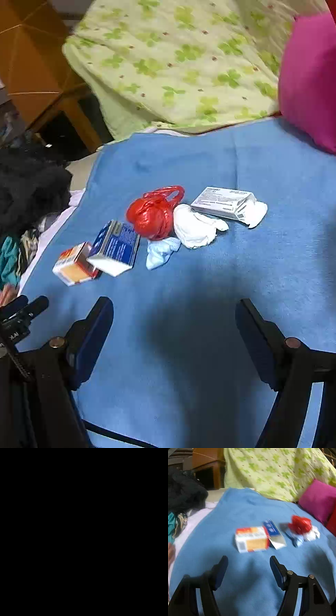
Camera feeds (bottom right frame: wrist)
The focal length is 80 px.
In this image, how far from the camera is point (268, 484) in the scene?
748mm

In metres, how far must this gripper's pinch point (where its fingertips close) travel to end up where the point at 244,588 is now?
0.079

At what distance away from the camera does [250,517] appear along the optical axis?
362mm

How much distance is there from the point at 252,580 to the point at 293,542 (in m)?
0.185

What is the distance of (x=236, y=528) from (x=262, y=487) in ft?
2.139

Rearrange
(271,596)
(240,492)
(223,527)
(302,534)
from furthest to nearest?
(240,492)
(223,527)
(302,534)
(271,596)

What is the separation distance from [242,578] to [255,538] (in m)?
0.099

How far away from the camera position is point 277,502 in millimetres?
574

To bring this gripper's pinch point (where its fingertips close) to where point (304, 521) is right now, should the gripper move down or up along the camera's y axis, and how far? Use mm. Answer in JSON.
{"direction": "up", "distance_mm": 74}

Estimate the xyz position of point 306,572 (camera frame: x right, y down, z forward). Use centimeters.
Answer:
(15.2, 10.7, 16.0)

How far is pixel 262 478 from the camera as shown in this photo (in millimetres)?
738

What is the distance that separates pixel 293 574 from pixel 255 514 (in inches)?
13.63

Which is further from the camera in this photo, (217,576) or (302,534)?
(302,534)

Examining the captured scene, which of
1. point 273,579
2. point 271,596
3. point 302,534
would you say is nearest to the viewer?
point 271,596

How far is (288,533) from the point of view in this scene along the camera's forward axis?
26.8 centimetres

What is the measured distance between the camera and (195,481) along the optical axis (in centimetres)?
51.0

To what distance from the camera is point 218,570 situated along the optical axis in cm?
7.8

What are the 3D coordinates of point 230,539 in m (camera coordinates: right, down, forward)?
(-0.067, 0.024, 0.246)

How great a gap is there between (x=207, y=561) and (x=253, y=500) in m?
0.476

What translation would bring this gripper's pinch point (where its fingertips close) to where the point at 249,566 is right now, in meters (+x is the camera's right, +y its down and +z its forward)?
(0.001, 0.041, 0.051)

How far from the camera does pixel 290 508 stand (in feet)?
1.606

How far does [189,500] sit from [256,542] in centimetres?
45.8

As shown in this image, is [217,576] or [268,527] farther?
[268,527]

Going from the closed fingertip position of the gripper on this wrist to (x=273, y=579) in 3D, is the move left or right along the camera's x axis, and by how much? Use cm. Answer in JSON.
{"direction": "right", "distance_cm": 5.6}

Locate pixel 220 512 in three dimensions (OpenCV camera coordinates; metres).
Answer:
(-0.172, -0.110, 0.404)

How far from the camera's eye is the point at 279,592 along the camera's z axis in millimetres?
126

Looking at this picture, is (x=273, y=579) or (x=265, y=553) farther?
(x=265, y=553)
